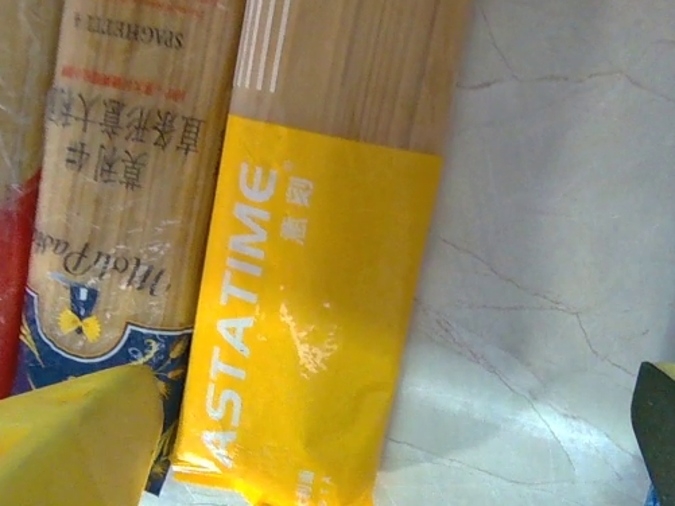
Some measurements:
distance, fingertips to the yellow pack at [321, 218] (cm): 9.4
